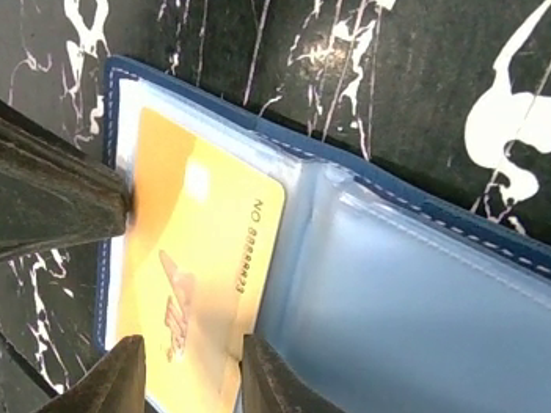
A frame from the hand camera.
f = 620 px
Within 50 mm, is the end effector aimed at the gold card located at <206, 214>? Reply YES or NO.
YES

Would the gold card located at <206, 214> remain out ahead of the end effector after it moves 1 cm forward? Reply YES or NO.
YES

